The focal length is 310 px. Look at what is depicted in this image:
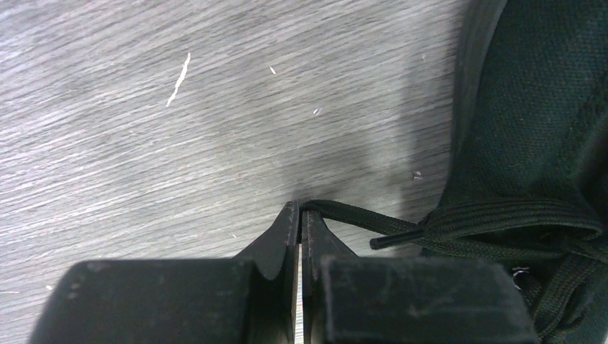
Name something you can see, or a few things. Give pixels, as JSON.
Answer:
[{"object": "black lace", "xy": [359, 216]}]

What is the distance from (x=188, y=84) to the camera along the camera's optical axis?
0.14 m

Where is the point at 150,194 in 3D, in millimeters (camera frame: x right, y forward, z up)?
(-78, 158, -11)

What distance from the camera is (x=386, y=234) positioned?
0.465 feet

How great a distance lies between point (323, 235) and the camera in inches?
3.92

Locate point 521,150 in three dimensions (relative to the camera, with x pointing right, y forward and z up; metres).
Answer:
(0.074, 0.105, 0.007)

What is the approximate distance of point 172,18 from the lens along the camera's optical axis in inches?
4.96

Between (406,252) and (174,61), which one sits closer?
(174,61)

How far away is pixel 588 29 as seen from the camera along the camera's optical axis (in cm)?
8.8

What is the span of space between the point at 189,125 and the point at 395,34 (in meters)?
0.10

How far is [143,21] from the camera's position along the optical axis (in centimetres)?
12.7

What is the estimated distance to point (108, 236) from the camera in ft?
0.56

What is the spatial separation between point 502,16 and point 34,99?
0.20m

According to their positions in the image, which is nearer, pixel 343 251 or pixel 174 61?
pixel 343 251

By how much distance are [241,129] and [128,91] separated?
0.05 m

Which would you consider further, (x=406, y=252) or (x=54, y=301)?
(x=406, y=252)

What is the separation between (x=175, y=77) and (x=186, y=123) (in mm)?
20

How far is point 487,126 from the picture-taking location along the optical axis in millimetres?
108
